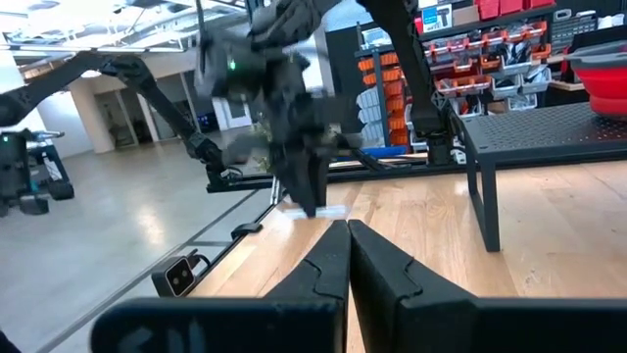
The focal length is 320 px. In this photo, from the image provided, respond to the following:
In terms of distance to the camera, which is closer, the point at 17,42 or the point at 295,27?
the point at 295,27

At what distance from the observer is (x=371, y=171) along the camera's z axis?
752 millimetres

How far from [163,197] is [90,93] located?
2.616 metres

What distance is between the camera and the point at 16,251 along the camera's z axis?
10.689ft

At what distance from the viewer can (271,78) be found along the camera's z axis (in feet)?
1.238

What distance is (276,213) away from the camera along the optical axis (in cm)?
68.4

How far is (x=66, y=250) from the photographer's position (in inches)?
118.91

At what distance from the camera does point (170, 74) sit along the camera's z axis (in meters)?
5.011

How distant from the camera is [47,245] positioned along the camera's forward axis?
10.627 feet

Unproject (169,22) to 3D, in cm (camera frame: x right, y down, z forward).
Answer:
(-224.7, -242.3, 486.1)

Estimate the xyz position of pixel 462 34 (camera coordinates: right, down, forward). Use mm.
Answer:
(968, -937, 2049)

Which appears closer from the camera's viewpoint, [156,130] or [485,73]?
[485,73]

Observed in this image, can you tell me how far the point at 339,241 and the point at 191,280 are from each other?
0.441 meters

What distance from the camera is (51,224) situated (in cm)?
390.4

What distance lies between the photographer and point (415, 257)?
16.97 inches

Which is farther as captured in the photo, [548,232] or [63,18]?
[63,18]

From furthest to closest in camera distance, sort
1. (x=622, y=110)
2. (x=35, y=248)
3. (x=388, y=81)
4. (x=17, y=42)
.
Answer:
(x=17, y=42) → (x=35, y=248) → (x=388, y=81) → (x=622, y=110)

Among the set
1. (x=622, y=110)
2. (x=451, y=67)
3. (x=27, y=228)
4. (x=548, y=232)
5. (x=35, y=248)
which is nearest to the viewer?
(x=622, y=110)

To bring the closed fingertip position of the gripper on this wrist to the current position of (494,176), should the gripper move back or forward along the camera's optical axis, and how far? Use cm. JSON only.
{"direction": "forward", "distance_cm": 26.5}

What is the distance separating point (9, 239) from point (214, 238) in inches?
114.61

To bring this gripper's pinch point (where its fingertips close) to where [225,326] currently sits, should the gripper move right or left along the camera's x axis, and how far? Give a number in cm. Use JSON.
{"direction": "left", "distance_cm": 2.0}

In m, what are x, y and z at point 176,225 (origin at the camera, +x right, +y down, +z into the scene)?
(-1.361, 0.460, 3.106)

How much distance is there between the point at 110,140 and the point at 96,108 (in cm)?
56.2

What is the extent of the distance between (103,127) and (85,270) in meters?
3.633

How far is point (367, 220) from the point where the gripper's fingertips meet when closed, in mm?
465

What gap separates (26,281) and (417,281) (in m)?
3.517

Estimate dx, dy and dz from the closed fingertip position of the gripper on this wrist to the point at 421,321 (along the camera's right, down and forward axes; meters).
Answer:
(0.006, 0.003, -0.061)
